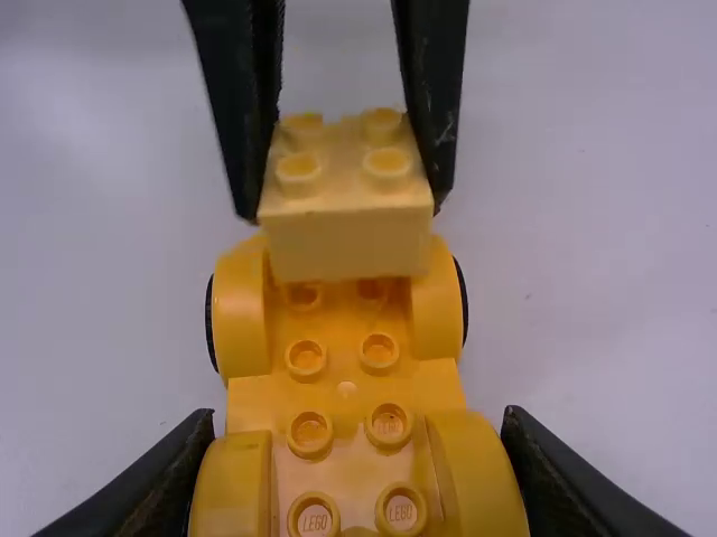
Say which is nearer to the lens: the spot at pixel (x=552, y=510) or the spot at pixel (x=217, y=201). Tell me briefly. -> The spot at pixel (x=552, y=510) is closer to the camera.
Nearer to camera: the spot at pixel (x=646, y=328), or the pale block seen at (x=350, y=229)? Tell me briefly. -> The pale block seen at (x=350, y=229), I think.
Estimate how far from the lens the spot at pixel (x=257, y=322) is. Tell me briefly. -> Looks like 93 millimeters.
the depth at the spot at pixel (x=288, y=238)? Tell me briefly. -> Around 85 millimeters.
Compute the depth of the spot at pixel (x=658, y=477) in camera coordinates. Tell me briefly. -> About 103 millimeters.
